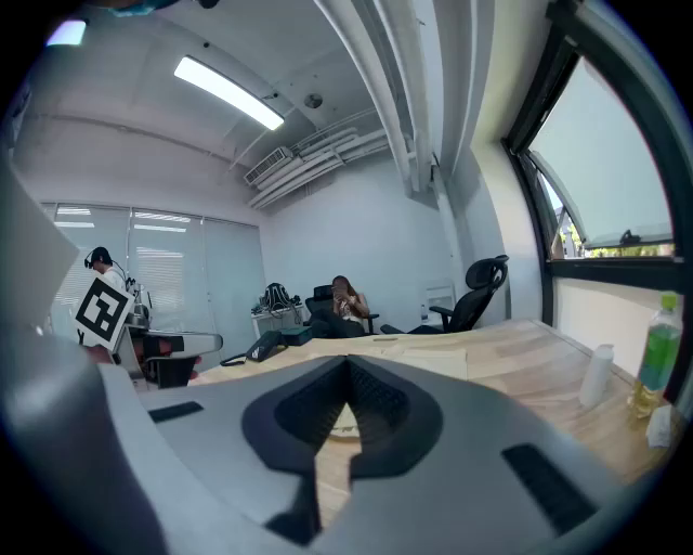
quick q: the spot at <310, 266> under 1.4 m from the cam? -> no
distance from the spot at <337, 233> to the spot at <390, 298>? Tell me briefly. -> Taking depth into account, the spot at <337, 233> and the spot at <390, 298> are 1214 mm apart.
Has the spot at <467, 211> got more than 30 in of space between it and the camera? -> yes
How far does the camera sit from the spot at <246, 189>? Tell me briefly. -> From where the picture was taken, the spot at <246, 189> is about 2674 mm away.
